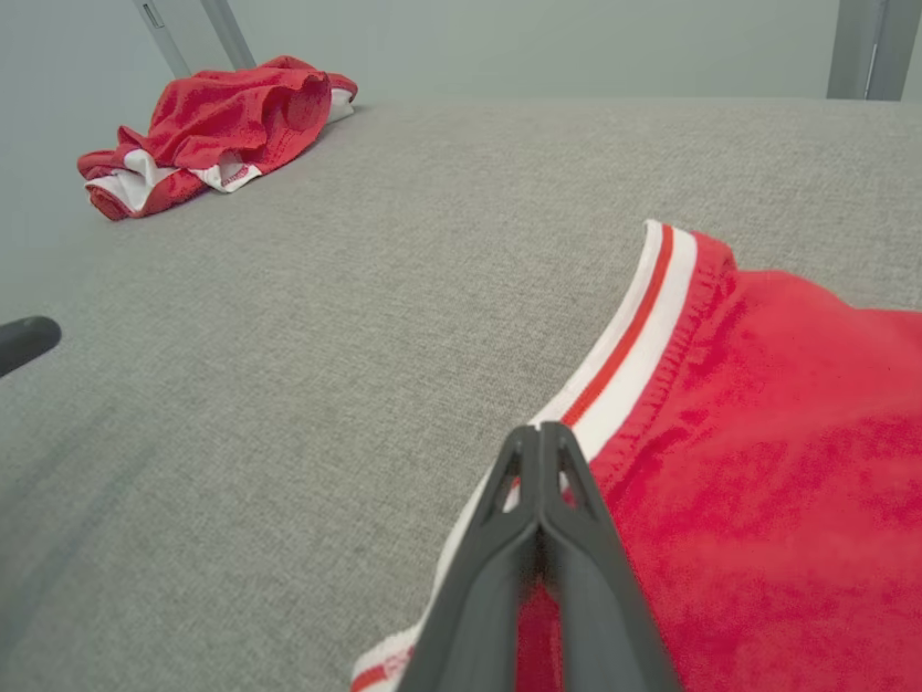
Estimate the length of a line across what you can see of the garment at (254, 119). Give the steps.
True size ≈ 22.0 cm
Endpoints: (81, 174), (356, 88)
Size in the image = √((356 − 81)² + (174 − 88)²) = 288 px
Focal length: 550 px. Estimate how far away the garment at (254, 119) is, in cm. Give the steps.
Distance from the camera = focal length × true size / size in the image = 550 × 22.0 / 288 = 42.0 cm
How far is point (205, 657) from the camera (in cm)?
14.5
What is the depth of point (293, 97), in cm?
40.0
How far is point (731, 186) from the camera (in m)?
0.23
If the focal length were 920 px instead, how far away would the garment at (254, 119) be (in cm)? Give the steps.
Distance from the camera = focal length × true size / size in the image = 920 × 22.0 / 288 = 70.3 cm
